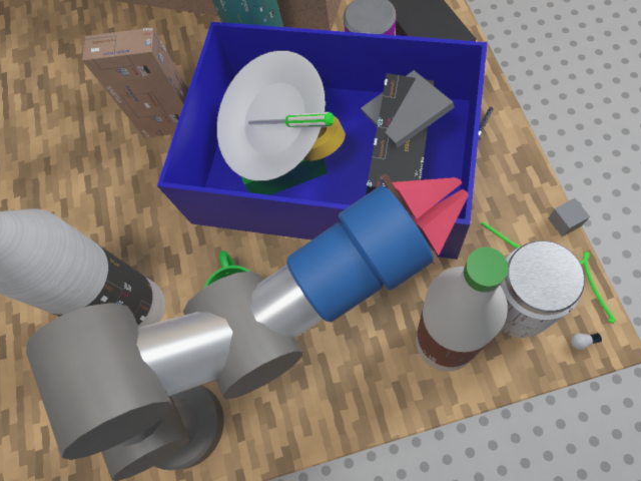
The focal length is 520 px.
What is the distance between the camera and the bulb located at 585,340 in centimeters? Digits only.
61.4
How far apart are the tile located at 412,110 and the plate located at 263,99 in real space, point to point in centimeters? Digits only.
20.5
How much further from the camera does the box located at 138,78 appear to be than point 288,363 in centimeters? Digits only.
22.9
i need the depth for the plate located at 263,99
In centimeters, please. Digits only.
71.7
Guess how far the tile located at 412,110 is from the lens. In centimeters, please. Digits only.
66.0
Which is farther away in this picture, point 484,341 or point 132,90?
point 132,90
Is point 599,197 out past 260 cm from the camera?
no
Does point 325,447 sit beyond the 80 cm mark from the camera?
no
